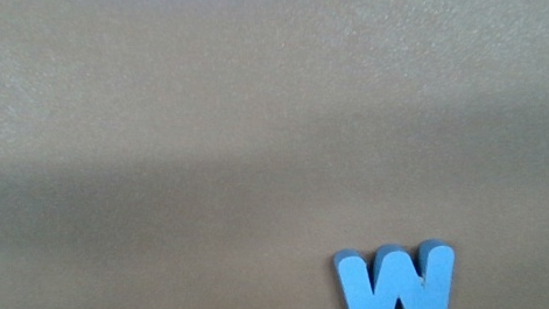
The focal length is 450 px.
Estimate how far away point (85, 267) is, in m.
0.156
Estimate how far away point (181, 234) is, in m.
0.154
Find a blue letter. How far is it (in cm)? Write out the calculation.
Pixel: (422, 295)
Edge pixels: (345, 297), (450, 285)
Size in the image = √((450 - 345)² + (297 - 285)²) = 106 px
Real size ≈ 3.5 cm
Depth = focal length · real size / size in the image = 450 · 3.5 / 106 = 14.9 cm
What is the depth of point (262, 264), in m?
0.156
